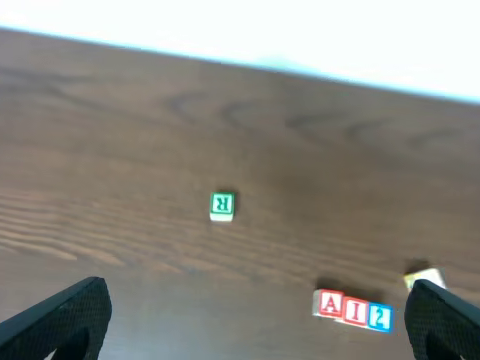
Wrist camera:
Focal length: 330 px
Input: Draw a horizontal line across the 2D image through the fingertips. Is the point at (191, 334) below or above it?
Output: The point at (191, 334) appears below the fingertips in the 2D image.
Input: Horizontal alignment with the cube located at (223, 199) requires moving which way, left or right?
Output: My answer: left.
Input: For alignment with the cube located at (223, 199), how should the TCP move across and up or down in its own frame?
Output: Shift 4.1 cm left and 13.9 cm down.
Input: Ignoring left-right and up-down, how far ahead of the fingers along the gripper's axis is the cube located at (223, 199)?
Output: Around 30.5 cm forward.
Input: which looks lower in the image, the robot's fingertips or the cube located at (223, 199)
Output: In the image, the robot's fingertips appear lower than the cube located at (223, 199).
